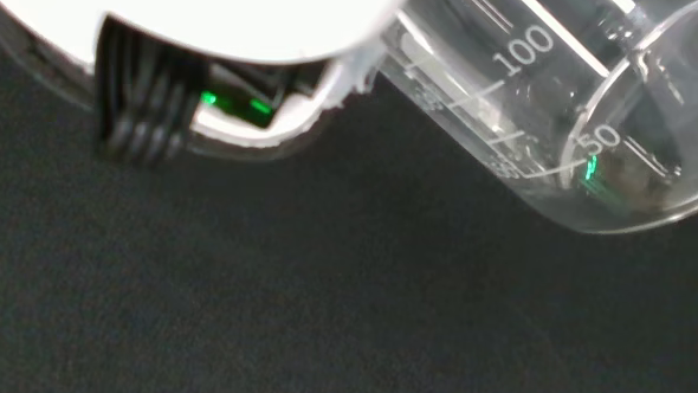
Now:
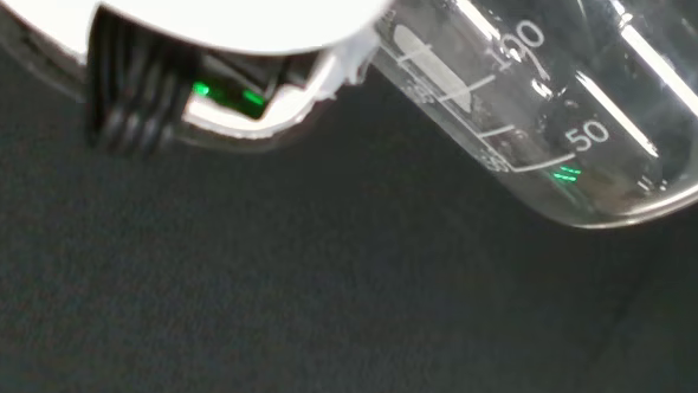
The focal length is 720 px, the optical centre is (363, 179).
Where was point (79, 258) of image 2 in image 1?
[76, 356]
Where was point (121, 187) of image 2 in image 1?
[121, 275]
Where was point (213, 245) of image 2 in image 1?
[225, 341]
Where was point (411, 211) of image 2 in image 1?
[458, 300]
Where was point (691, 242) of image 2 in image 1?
out of view
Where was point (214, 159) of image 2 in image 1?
[224, 242]
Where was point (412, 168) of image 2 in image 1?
[456, 249]
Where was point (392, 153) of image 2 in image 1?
[430, 231]
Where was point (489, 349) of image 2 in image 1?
out of view
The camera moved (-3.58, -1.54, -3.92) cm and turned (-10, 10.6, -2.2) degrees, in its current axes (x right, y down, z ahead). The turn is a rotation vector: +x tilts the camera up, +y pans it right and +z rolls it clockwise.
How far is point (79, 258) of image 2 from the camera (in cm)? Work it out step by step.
Match in image 1: (76, 356)
Lens distortion: small
Corrected for the turn = (76, 356) rotated by (10, -10.6, 2.2) degrees = (-87, 223)
Disparity in x = -87 - 79 = -166 px
Pixels from centre = -87 - 363 = -450 px
Depth = (focal length * move right - pixels from centre * move ahead) / disparity = (720 * (-3.58) - (-450) * (-3.92)) / (-166) = (-2577.6 - 1764) / (-166) = -4341.6 / (-166) = 26.2 cm
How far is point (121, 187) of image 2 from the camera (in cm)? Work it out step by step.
Match in image 1: (121, 275)
Lens distortion: small
Corrected for the turn = (121, 275) rotated by (10, -10.6, 2.2) degrees = (-38, 138)
Disparity in x = -38 - 121 = -159 px
Pixels from centre = -38 - 363 = -401 px
Depth = (focal length * move right - pixels from centre * move ahead) / disparity = (720 * (-3.58) - (-401) * (-3.92)) / (-159) = (-2577.6 - 1571.92) / (-159) = -4149.52 / (-159) = 26.1 cm
